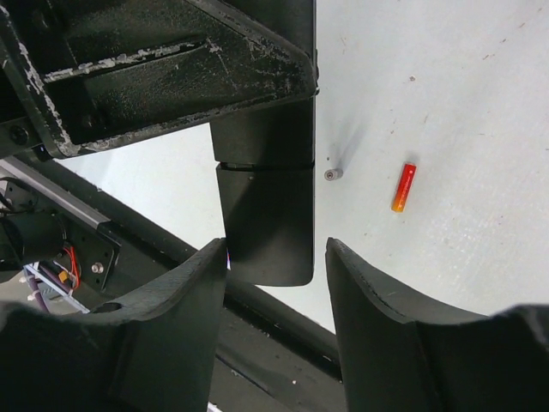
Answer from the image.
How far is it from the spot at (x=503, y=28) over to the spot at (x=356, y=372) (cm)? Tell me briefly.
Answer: It comes to 30.3 centimeters.
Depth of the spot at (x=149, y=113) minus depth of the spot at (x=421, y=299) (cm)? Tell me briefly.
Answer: The gap is 2.5 centimeters.
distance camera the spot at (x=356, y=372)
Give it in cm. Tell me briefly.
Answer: About 9.1 centimeters from the camera.
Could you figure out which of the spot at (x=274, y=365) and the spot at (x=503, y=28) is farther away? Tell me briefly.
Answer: The spot at (x=274, y=365) is deeper.
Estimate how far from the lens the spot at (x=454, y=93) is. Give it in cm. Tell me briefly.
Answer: Roughly 28.3 centimeters.
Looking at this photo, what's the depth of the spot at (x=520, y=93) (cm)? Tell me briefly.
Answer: Estimated at 26.8 centimeters.
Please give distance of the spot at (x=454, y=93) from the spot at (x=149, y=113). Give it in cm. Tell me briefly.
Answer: approx 26.8 centimeters
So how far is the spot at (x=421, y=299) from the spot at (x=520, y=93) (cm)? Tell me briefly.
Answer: approx 27.1 centimeters
